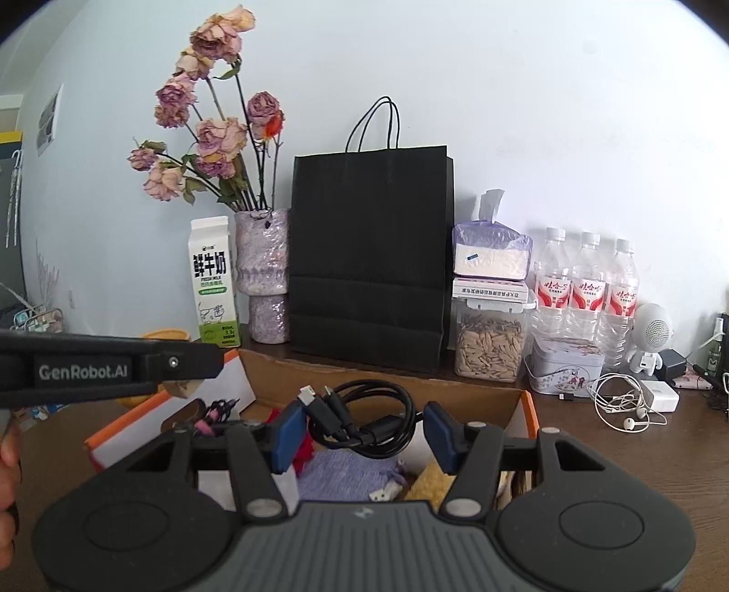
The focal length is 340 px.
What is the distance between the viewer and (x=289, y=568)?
0.132 feet

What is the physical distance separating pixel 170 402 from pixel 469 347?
0.38 metres

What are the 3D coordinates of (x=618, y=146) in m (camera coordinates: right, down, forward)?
(0.420, -0.301, 0.381)

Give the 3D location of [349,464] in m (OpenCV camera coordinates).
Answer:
(-0.014, 0.116, 0.274)

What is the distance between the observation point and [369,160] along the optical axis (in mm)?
453

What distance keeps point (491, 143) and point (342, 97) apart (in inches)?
11.12

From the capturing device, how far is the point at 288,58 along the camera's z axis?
0.52 metres

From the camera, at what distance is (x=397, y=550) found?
0.04 meters

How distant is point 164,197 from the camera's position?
0.46m

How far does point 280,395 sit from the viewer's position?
1.265 ft

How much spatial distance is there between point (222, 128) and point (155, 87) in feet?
2.05

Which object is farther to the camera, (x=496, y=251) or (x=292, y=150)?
(x=292, y=150)

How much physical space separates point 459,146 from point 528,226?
6.82 inches

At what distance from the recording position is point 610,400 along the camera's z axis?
0.38 m

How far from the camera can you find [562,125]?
16.12 inches

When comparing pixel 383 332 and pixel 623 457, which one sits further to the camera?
pixel 383 332

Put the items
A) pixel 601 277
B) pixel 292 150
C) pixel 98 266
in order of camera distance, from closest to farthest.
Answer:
1. pixel 601 277
2. pixel 292 150
3. pixel 98 266

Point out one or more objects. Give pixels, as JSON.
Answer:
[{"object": "coiled black cable", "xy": [364, 421]}]
